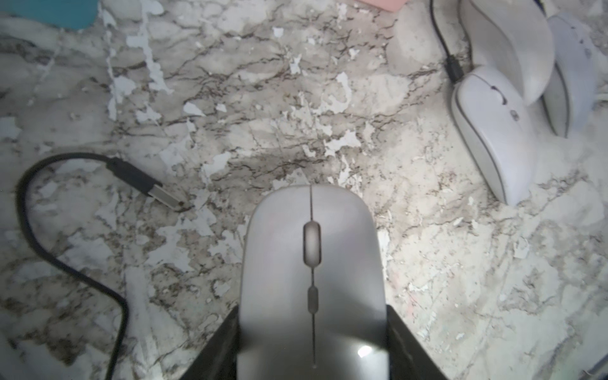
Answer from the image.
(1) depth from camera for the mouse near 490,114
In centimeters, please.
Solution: Depth: 15.5 centimeters.
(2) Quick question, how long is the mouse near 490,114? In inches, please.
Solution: Around 4.1 inches, longest side.
